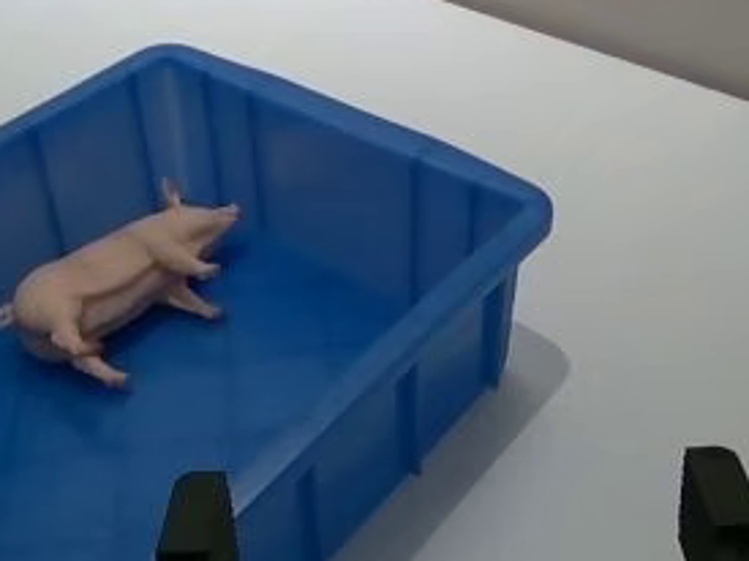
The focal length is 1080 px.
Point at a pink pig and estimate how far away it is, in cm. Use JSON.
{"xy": [83, 295], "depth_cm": 36.0}
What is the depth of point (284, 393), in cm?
36.6
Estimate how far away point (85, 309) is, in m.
0.360
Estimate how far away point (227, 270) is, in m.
0.412
